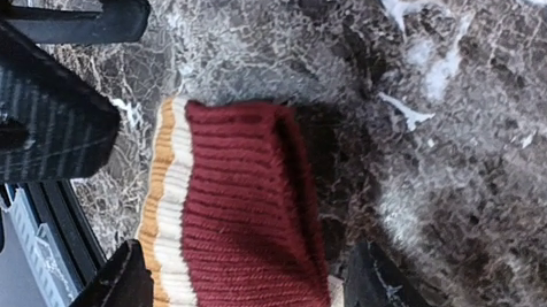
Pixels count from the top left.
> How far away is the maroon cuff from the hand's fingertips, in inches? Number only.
0.9
